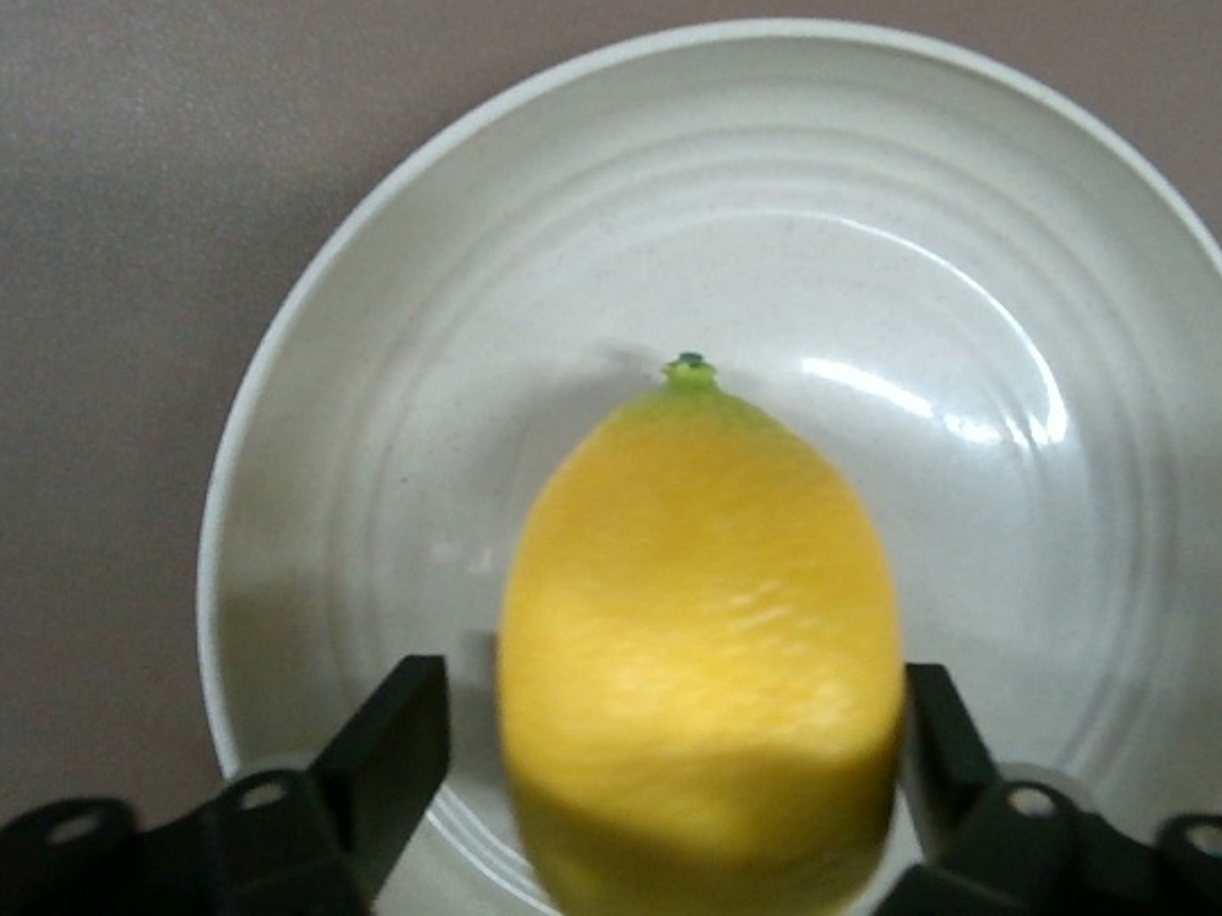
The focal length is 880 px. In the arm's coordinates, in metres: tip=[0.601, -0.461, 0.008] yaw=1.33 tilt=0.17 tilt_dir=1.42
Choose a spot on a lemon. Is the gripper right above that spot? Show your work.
Lemon: pixel (701, 665)
Spot straight below the gripper: (675, 713)
Offset right in the picture ≈ -0.002 m
Offset up in the picture ≈ 0.029 m
Picture right, in the arm's axes = (cos(yaw), sin(yaw)) = (cos(1.33), sin(1.33)) = (0.238, 0.971)
Picture up, in the arm's axes = (-sin(yaw), cos(yaw)) = (-0.971, 0.238)
Move = offset right * picture right + offset up * picture up = -0.002 * (0.238, 0.971) + 0.029 * (-0.971, 0.238) = (-0.029, 0.005) m
New position = tip + move = (0.601, -0.461) + (-0.029, 0.005) = (0.572, -0.456) m
Distance to move = sqrt((-0.029)^2 + 0.005^2) = 0.029 m
Lined up (within 0.02 m)? 0.029 >= 0.02, so no
